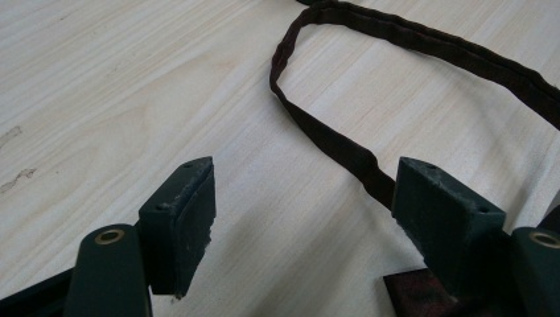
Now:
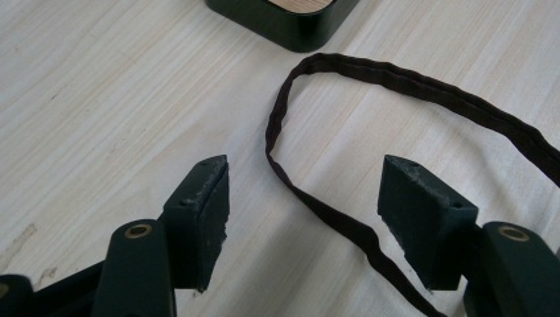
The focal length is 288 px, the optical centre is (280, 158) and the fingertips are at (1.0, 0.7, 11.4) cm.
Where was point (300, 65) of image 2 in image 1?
[311, 9]
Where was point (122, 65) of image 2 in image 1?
[136, 0]
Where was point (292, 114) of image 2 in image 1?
[299, 54]
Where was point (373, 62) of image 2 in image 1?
[381, 14]
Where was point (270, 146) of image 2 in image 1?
[275, 77]
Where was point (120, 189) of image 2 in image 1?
[117, 103]
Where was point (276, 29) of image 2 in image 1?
out of view
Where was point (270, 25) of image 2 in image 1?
out of view
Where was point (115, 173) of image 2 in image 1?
[114, 89]
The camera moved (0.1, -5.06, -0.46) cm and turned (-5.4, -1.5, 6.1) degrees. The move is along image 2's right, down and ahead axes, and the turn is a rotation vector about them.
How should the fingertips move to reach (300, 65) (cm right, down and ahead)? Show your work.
In image 1: (311, 9)
Lens distortion: small
Without the rotation = (311, 9) rotated by (5.4, 1.5, -6.1) degrees = (302, -31)
Disparity in y = -31 - 65 = -96 px
Pixels from centre = -31 - 158 = -189 px
Depth = (focal length * move down - pixels from centre * move ahead) / disparity = (288 * (-5.06) - (-189) * (-0.46)) / (-96) = (-1457.28 - 86.94) / (-96) = -1544.22 / (-96) = 16.1 cm
Right of the camera = (x - centre x) * depth / focal length = (300 - 280) * 16.1 / 288 = 1.1 cm
Down from the camera = (y - centre y) * depth / focal length = (65 - 158) * 16.1 / 288 = -5.2 cm
Offset = (right, down, depth) - fingertips = (1.1, -5.2, 16.1) - (1.0, 0.7, 11.4) = (0.1, -5.9, 4.7) cm
If I closed now, would that point be between the fingertips? no
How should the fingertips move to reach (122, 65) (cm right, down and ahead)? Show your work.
In image 1: (136, 0)
Lens distortion: small
Without the rotation = (136, 0) rotated by (5.4, 1.5, -6.1) degrees = (120, -18)
Disparity in y = -18 - 65 = -83 px
Pixels from centre = -18 - 158 = -176 px
Depth = (focal length * move down - pixels from centre * move ahead) / disparity = (288 * (-5.06) - (-176) * (-0.46)) / (-83) = (-1457.28 - 80.96) / (-83) = -1538.24 / (-83) = 18.5 cm
Right of the camera = (x - centre x) * depth / focal length = (122 - 280) * 18.5 / 288 = -10.1 cm
Down from the camera = (y - centre y) * depth / focal length = (65 - 158) * 18.5 / 288 = -6.0 cm
Offset = (right, down, depth) - fingertips = (-10.1, -6.0, 18.5) - (1.0, 0.7, 11.4) = (-11.1, -6.7, 7.1) cm
If I closed now, would that point be between the fingertips? no
